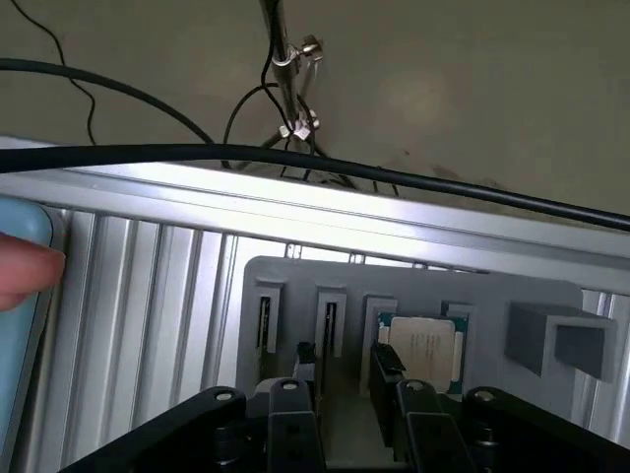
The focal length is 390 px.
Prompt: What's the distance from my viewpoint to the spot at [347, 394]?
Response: about 23 cm

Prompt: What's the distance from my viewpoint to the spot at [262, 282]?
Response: about 23 cm

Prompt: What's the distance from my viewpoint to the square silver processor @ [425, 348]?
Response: about 22 cm

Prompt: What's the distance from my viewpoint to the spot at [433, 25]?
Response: about 111 cm

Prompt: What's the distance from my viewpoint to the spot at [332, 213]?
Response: about 24 cm

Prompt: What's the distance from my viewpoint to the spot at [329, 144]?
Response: about 109 cm

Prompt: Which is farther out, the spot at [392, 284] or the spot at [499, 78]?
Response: the spot at [499, 78]

